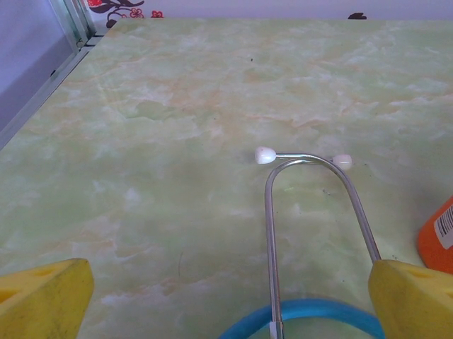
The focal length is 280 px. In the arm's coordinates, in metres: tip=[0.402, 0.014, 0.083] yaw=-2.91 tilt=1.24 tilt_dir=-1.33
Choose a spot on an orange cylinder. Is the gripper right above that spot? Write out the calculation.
Orange cylinder: at (439, 236)
Spot straight below the gripper: (234, 312)
Offset right in the picture ≈ 0.109 m
Offset up in the picture ≈ 0.032 m
Picture right, in the arm's axes = (cos(yaw), sin(yaw)) = (cos(-2.91), sin(-2.91)) = (-0.973, -0.230)
Picture up, in the arm's axes = (-sin(yaw), cos(yaw)) = (0.230, -0.973)
Move = offset right · picture right + offset up · picture up = 0.109 · (-0.973, -0.230) + 0.032 · (0.230, -0.973) = (-0.099, -0.056) m
Target = tip + move = (0.402, 0.014) + (-0.099, -0.056) = (0.303, -0.042) m
Length of the move = √((-0.099)² + (-0.056)²) = 0.114 m
Lined up (within 0.02 m)? 0.114 ≥ 0.02, so no
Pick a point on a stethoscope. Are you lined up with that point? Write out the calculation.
Stethoscope: at (270, 213)
Spot straight below the gripper: (234, 312)
Offset right in the picture ≈ 0.024 m
Offset up in the picture ≈ 0.061 m
Picture right, in the arm's axes = (cos(yaw), sin(yaw)) = (cos(-2.91), sin(-2.91)) = (-0.973, -0.230)
Picture up, in the arm's axes = (-sin(yaw), cos(yaw)) = (0.230, -0.973)
Move = offset right · picture right + offset up · picture up = 0.024 · (-0.973, -0.230) + 0.061 · (0.230, -0.973) = (-0.009, -0.065) m
Target = tip + move = (0.402, 0.014) + (-0.009, -0.065) = (0.393, -0.051) m
Length of the move = √((-0.009)² + (-0.065)²) = 0.066 m
Lined up (within 0.02 m)? 0.066 ≥ 0.02, so no
